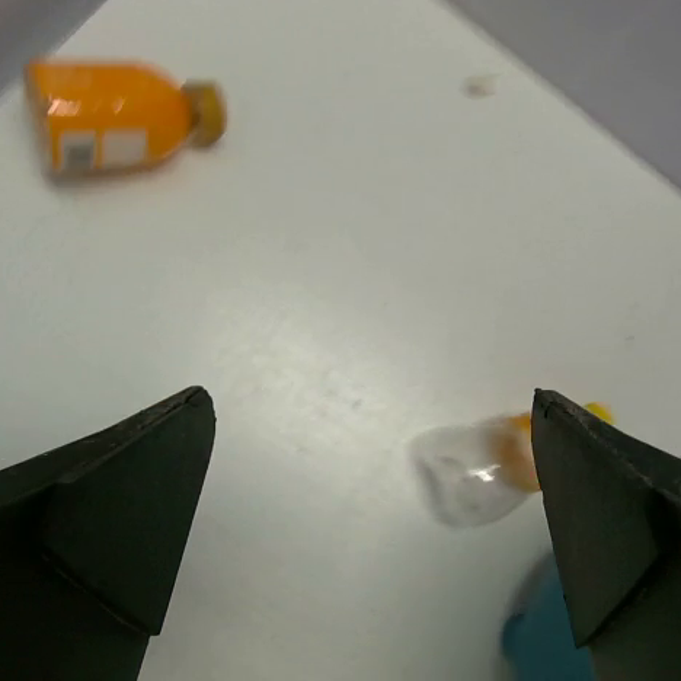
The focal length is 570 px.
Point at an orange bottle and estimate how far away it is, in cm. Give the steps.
Pixel: (108, 117)
Endpoints: (37, 117), (224, 117)
Apparent size = 224 - 37 = 187 px
Actual size ≈ 11.6 cm
Depth = focal length × actual size / apparent size = 570 × 11.6 / 187 = 35.4 cm
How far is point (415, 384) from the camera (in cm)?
43.9
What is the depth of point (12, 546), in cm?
7.1
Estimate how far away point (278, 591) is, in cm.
38.4
